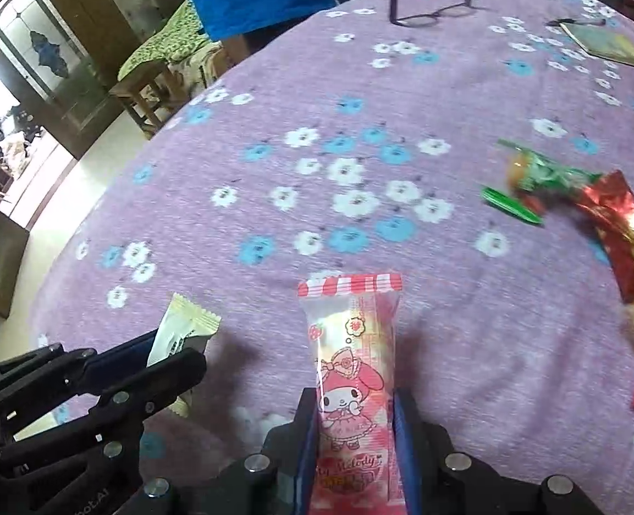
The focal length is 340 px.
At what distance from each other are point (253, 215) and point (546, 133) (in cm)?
21.9

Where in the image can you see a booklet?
[607,42]

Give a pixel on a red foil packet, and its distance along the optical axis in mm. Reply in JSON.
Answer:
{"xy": [621, 230], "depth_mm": 128}

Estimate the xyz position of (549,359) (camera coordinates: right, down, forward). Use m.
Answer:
(0.113, 0.047, 0.131)

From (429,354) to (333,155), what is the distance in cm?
15.0

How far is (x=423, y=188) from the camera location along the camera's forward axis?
0.198 meters

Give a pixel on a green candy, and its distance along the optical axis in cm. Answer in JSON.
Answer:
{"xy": [536, 175], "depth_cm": 15.9}

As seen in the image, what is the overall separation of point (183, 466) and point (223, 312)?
3.70 inches

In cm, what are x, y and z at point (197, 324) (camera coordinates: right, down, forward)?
(-5.9, 3.1, 15.5)

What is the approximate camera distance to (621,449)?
0.310ft

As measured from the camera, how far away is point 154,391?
0.398ft

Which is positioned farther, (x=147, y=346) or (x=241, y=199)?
(x=241, y=199)

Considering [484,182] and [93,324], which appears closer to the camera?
[484,182]

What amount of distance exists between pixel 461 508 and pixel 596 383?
4.90 inches

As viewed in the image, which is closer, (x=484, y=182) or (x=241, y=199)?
(x=484, y=182)

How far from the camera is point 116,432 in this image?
94 millimetres

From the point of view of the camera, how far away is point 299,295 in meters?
0.135

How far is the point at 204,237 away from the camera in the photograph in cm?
22.6

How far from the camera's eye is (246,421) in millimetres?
158

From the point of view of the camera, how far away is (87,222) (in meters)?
0.287
